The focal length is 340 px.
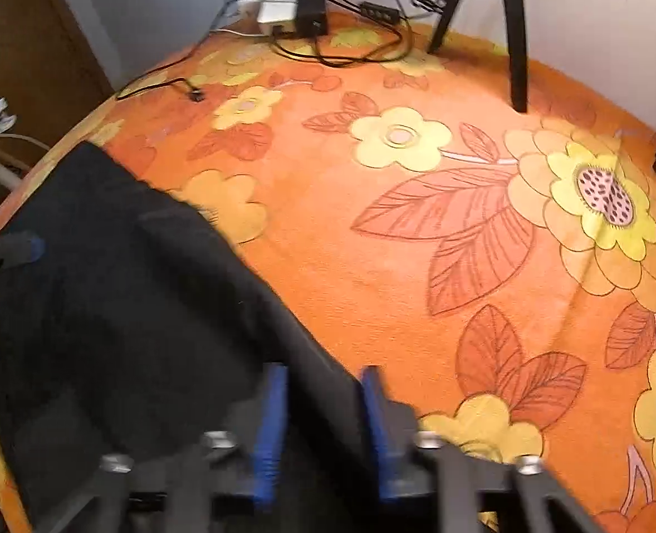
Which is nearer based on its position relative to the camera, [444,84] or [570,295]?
[570,295]

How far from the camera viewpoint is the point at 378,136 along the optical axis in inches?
9.09

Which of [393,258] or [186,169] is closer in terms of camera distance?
[393,258]

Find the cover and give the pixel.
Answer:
[484, 215]

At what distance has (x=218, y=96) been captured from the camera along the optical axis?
0.306m

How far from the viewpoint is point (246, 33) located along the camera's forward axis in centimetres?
41.5

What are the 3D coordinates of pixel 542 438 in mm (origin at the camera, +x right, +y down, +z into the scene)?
(98, 75, 119)

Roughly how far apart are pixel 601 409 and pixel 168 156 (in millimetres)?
347

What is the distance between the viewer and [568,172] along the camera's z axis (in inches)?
7.65

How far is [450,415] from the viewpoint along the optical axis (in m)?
0.133

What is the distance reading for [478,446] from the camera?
12.4 centimetres

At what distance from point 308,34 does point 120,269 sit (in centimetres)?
34.9

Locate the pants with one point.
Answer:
(111, 315)

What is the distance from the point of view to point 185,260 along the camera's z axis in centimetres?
17.4

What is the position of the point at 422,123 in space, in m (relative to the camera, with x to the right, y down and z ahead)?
(0.070, -0.106, 0.233)

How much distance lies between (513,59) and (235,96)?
0.252m

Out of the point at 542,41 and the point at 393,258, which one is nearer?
the point at 393,258

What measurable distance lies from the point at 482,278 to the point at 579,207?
9.7cm

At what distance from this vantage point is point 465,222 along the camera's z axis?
18.3 centimetres
